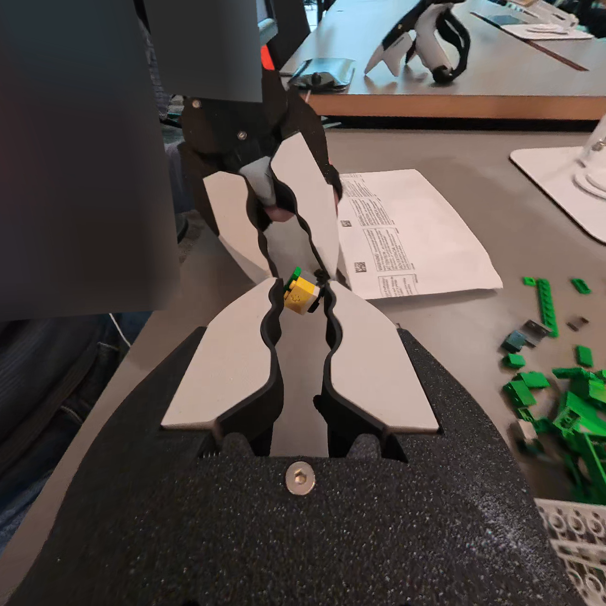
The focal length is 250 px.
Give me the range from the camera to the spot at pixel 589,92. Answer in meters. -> 0.40
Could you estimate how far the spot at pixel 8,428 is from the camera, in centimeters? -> 22
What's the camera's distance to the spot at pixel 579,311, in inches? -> 9
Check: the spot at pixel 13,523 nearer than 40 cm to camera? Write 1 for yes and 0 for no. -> 1
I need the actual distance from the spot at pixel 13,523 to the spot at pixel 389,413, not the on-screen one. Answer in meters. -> 0.37
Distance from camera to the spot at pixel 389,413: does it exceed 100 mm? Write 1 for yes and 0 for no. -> 0
